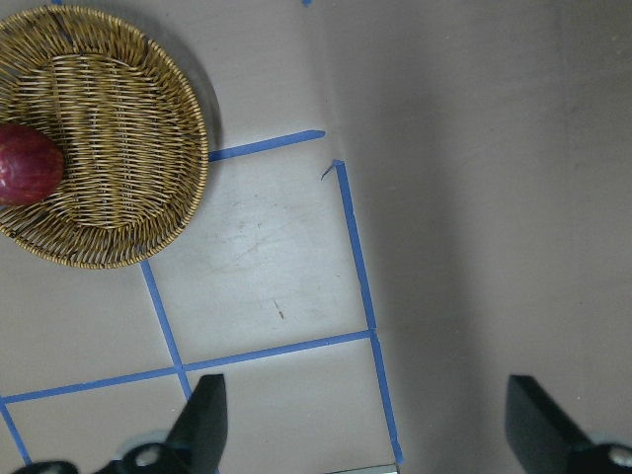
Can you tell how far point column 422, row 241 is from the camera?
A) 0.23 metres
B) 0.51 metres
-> B
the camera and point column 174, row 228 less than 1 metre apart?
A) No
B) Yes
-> B
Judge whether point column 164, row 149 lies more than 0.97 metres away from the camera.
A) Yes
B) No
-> B
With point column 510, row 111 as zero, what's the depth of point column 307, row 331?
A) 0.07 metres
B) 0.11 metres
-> A
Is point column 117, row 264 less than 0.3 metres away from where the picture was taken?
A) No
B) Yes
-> A
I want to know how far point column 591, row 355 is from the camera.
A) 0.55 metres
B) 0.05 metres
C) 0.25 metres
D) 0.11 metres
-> A
